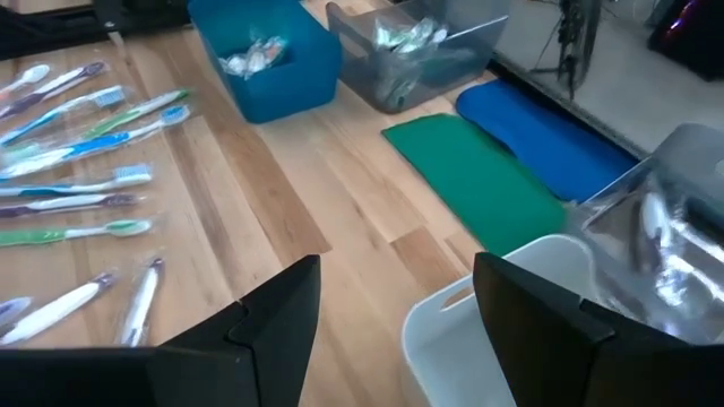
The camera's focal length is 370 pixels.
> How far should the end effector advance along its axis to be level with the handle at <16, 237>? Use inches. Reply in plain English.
Along where the gripper points, the separation between its tips and the handle at <16, 237> is 6.7 inches.
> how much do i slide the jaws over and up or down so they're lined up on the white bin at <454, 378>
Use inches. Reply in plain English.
The end effector points straight at the white bin after shifting 1.9 inches right and 5.6 inches down.
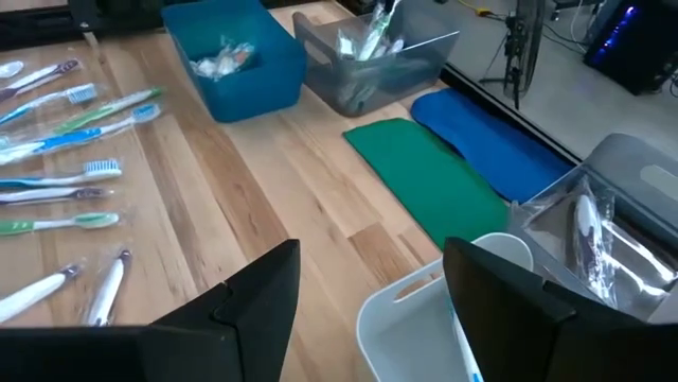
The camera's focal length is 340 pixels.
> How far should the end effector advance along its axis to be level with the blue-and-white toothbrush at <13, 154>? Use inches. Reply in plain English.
Along where the gripper points, the separation between its tips and the blue-and-white toothbrush at <13, 154> is 8.7 inches.
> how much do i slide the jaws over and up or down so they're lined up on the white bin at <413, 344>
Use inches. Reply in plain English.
The end effector points straight at the white bin after shifting 1.6 inches right and 5.6 inches down.
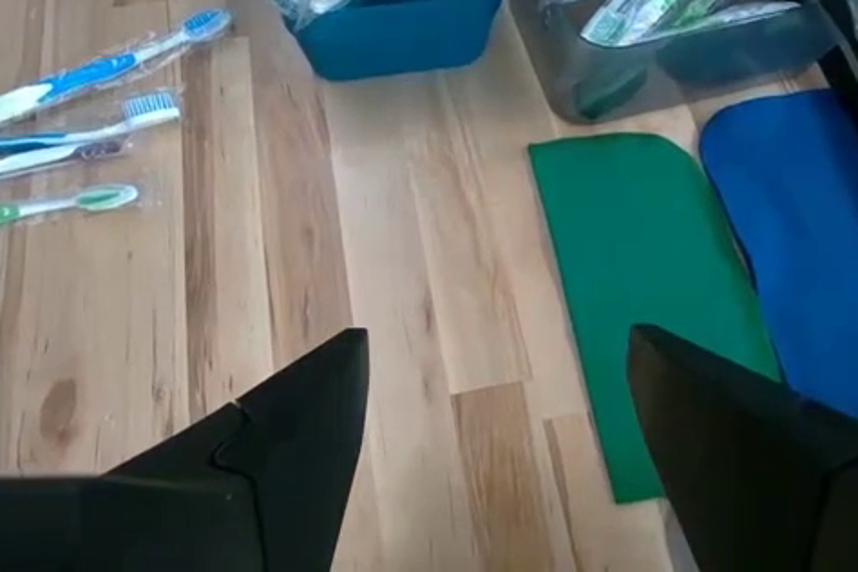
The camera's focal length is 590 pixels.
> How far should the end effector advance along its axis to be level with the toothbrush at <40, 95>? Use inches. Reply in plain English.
Along where the gripper points, the separation between its tips and the toothbrush at <40, 95> is 10.4 inches.
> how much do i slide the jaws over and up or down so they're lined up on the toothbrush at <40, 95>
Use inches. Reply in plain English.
The end effector points straight at the toothbrush at <40, 95> after shifting 10.3 inches left and 0.7 inches up.
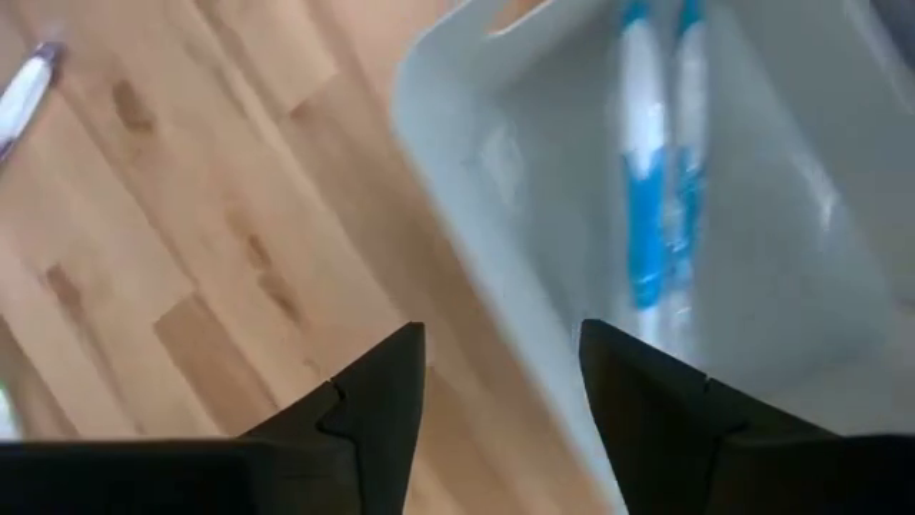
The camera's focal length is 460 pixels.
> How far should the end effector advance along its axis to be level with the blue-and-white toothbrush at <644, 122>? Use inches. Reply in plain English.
Along where the gripper points, the separation between its tips and the blue-and-white toothbrush at <644, 122> is 3.2 inches.
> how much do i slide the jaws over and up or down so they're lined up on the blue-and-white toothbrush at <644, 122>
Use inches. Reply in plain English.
The end effector points straight at the blue-and-white toothbrush at <644, 122> after shifting 2.2 inches right and 1.7 inches up.
